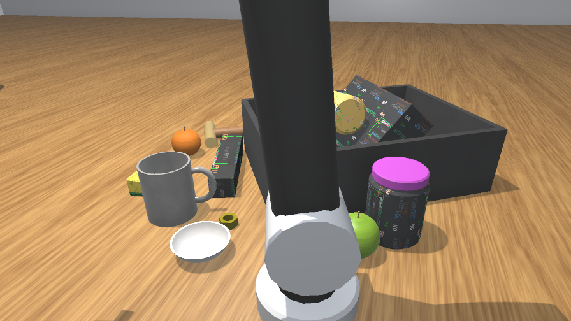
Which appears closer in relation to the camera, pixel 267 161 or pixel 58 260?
pixel 267 161

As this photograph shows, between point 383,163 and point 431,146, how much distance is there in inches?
4.54

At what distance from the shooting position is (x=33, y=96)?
1.234m

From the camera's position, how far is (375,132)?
625 millimetres

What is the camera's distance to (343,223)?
13.14 inches

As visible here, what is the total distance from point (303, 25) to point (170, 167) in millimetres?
417

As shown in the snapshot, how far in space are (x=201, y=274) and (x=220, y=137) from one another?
0.460 m

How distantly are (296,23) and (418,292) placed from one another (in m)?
0.356

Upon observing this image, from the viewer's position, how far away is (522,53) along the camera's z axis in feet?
5.910

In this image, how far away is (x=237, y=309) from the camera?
426 mm

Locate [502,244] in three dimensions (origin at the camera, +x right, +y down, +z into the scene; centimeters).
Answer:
(31.4, 12.1, 52.3)

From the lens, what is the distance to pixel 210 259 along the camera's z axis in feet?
1.583

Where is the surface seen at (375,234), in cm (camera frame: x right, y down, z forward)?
(11.9, 9.8, 47.6)

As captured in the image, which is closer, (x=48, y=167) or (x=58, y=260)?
(x=58, y=260)

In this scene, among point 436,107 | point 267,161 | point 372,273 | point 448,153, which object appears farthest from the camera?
point 436,107

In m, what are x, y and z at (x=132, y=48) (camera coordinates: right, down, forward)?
(-0.885, -0.652, 2.096)

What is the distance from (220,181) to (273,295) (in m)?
0.274

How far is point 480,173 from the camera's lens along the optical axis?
0.627 meters

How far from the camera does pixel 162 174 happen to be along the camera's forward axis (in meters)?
0.529

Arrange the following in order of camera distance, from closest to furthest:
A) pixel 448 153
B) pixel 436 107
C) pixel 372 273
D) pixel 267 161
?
1. pixel 267 161
2. pixel 372 273
3. pixel 448 153
4. pixel 436 107

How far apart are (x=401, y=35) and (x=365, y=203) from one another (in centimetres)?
209.8

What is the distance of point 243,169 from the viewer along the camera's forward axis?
74.1cm

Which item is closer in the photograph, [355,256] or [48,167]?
[355,256]
